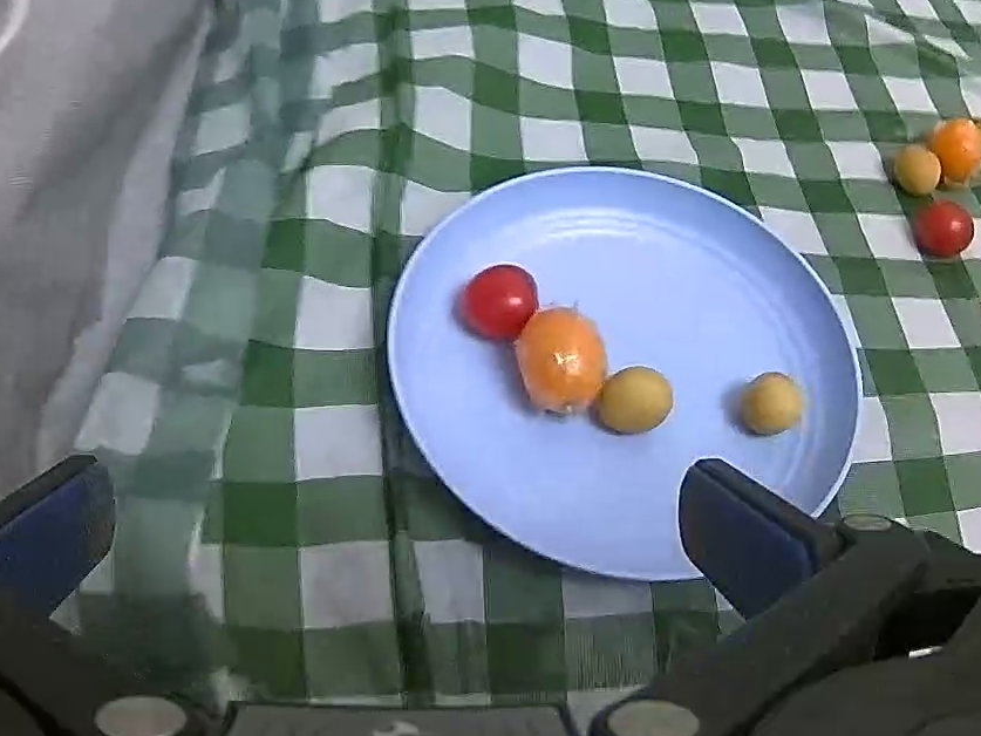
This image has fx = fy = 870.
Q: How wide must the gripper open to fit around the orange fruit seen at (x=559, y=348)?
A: About 3.4 cm across.
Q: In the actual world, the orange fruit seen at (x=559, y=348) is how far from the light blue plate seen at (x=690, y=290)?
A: The distance is about 8.7 cm.
